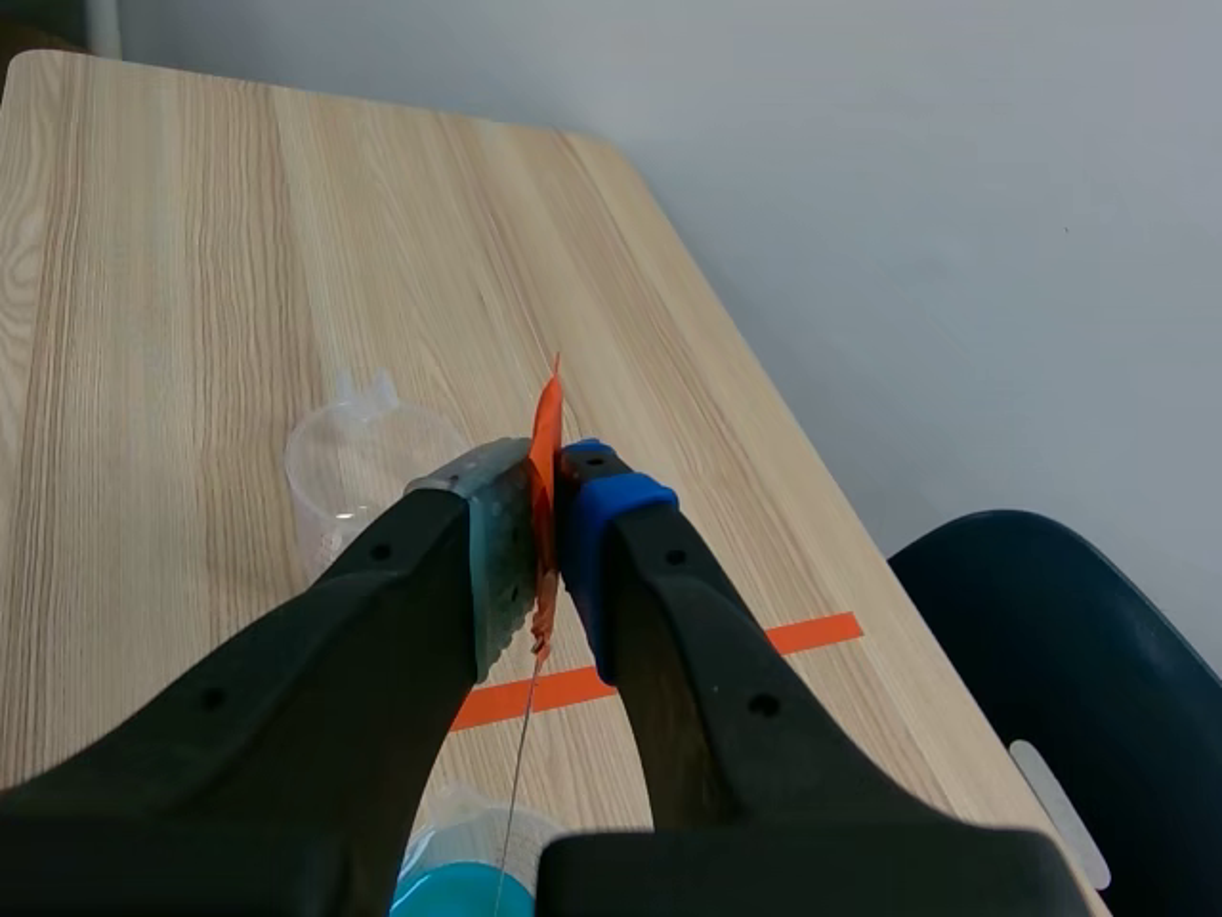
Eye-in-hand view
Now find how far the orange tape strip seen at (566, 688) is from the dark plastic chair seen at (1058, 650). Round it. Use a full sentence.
The direct distance between the dark plastic chair seen at (1058, 650) and the orange tape strip seen at (566, 688) works out to 39 cm.
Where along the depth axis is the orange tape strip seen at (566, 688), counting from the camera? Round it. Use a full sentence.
The camera sees the orange tape strip seen at (566, 688) at a depth of 43 cm.
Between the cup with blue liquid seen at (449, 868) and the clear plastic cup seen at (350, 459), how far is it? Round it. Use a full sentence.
A string stretched from the clear plastic cup seen at (350, 459) to the cup with blue liquid seen at (449, 868) would measure 25 cm.
